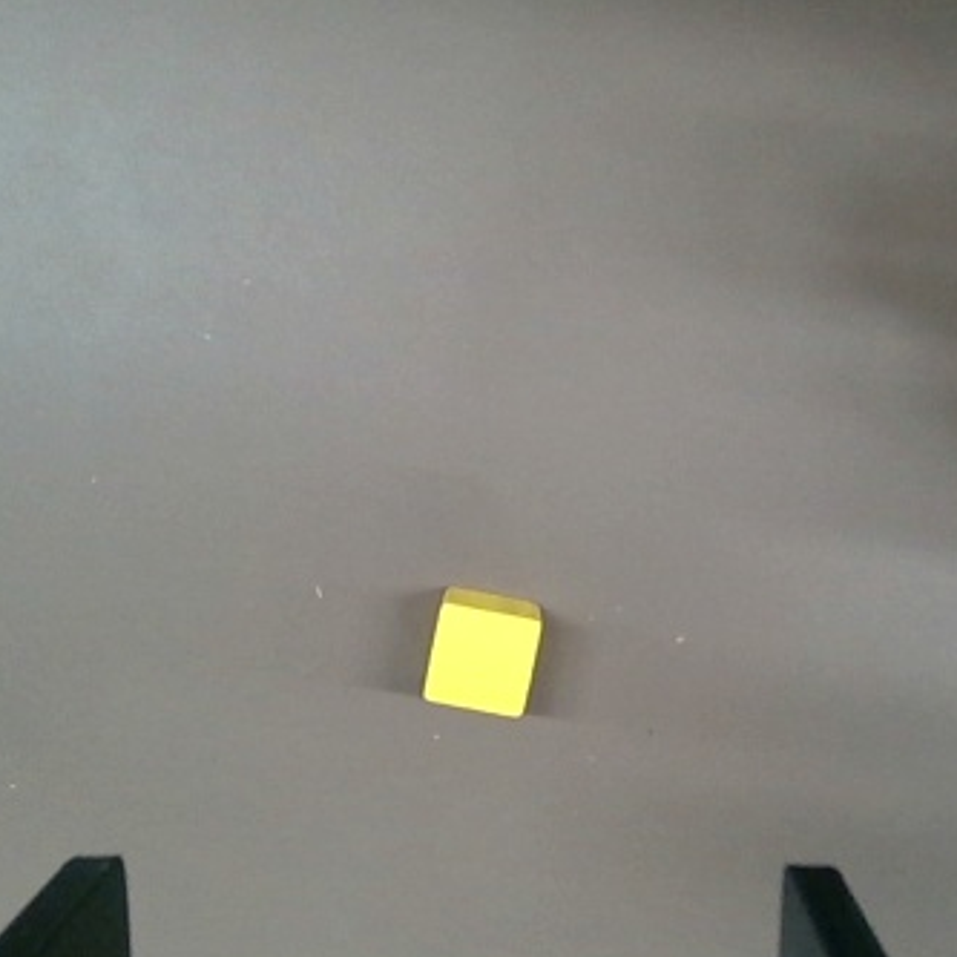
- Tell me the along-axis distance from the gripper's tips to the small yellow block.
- ~0.370 meters
